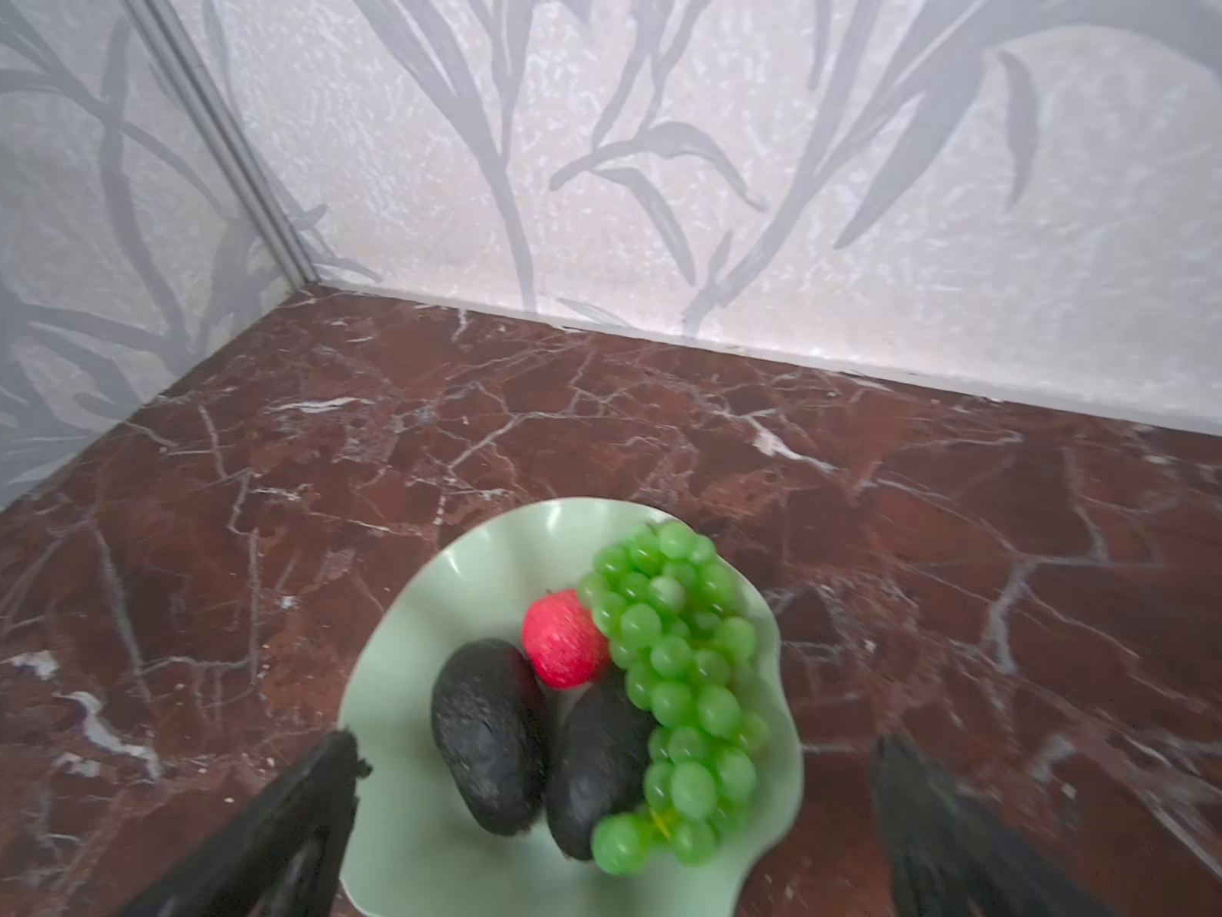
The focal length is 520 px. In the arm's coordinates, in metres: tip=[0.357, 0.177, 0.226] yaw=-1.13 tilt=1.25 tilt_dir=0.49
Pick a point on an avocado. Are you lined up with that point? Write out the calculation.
Avocado: pixel (490, 733)
Spot straight below the gripper: (664, 899)
Offset right in the picture ≈ -0.079 m
Offset up in the picture ≈ 0.059 m
Picture right, in the arm's axes = (cos(yaw), sin(yaw)) = (cos(-1.13), sin(-1.13)) = (0.427, -0.904)
Picture up, in the arm's axes = (-sin(yaw), cos(yaw)) = (0.904, 0.427)
Move = offset right × picture right + offset up × picture up = -0.079 × (0.427, -0.904) + 0.059 × (0.904, 0.427) = (0.020, 0.097) m
Target = tip + move = (0.357, 0.177) + (0.020, 0.097) = (0.377, 0.274) m
Distance to move = √(0.020² + 0.097²) = 0.099 m
Lined up (within 0.02 m)? 0.099 ≥ 0.02, so no
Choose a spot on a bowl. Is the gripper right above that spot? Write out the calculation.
Bowl: pixel (424, 864)
Spot straight below the gripper: (664, 899)
Offset right in the picture ≈ -0.108 m
Offset up in the picture ≈ 0.013 m
Picture right, in the arm's axes = (cos(yaw), sin(yaw)) = (cos(-1.13), sin(-1.13)) = (0.427, -0.904)
Picture up, in the arm's axes = (-sin(yaw), cos(yaw)) = (0.904, 0.427)
Move = offset right × picture right + offset up × picture up = -0.108 × (0.427, -0.904) + 0.013 × (0.904, 0.427) = (-0.034, 0.103) m
Target = tip + move = (0.357, 0.177) + (-0.034, 0.103) = (0.323, 0.280) m
Distance to move = √((-0.034)² + 0.103²) = 0.108 m
Lined up (within 0.02 m)? 0.108 ≥ 0.02, so no
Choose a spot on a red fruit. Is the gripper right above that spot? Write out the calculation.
Red fruit: pixel (567, 647)
Spot straight below the gripper: (664, 899)
Offset right in the picture ≈ -0.044 m
Offset up in the picture ≈ 0.101 m
Picture right, in the arm's axes = (cos(yaw), sin(yaw)) = (cos(-1.13), sin(-1.13)) = (0.427, -0.904)
Picture up, in the arm's axes = (-sin(yaw), cos(yaw)) = (0.904, 0.427)
Move = offset right × picture right + offset up × picture up = -0.044 × (0.427, -0.904) + 0.101 × (0.904, 0.427) = (0.073, 0.083) m
Target = tip + move = (0.357, 0.177) + (0.073, 0.083) = (0.430, 0.260) m
Distance to move = √(0.073² + 0.083²) = 0.111 m
Lined up (within 0.02 m)? 0.111 ≥ 0.02, so no
